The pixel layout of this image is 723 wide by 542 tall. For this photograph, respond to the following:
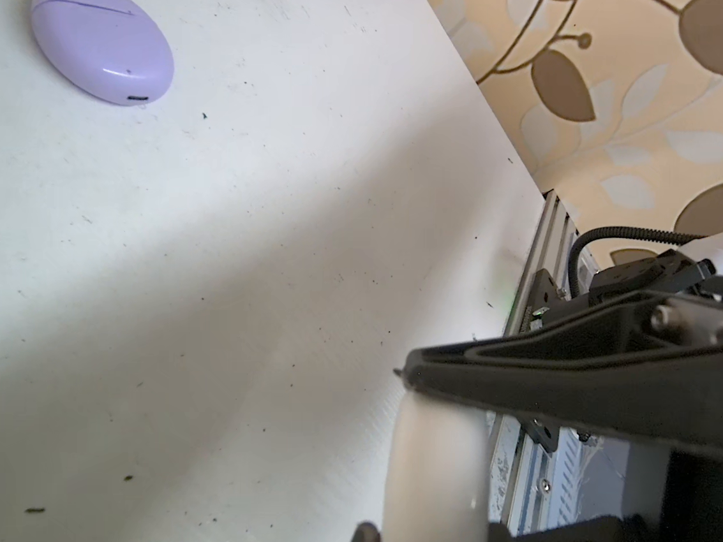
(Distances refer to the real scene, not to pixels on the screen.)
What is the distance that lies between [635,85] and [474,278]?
14.95 inches

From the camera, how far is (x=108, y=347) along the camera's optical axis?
0.574 feet

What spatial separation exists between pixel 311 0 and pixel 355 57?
0.158 feet

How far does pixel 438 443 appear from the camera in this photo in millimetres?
79

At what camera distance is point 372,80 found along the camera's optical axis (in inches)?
14.97

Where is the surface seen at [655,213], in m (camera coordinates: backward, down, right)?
(-0.568, -0.080, 0.432)

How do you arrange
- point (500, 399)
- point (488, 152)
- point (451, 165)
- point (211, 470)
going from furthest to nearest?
point (488, 152) → point (451, 165) → point (211, 470) → point (500, 399)

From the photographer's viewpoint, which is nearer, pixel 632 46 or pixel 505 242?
pixel 505 242

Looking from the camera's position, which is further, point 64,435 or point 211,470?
point 211,470

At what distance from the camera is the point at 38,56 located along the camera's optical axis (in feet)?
0.678

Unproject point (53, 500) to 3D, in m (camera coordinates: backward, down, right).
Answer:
(-0.148, 0.068, -0.094)

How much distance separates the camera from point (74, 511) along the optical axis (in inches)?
5.88

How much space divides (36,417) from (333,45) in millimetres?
305

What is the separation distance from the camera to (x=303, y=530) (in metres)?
0.189

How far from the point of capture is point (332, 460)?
8.32 inches

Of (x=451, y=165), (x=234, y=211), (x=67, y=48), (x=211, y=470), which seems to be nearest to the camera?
(x=211, y=470)

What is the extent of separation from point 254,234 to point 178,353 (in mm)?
72

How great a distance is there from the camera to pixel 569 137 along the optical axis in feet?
1.925

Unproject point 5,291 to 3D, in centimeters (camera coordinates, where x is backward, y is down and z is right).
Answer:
(-16.5, 0.7, -11.5)

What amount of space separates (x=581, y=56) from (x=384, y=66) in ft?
1.030

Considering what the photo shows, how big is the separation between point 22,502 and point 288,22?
0.992 feet

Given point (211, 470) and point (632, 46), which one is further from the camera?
point (632, 46)

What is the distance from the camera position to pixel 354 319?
0.257m
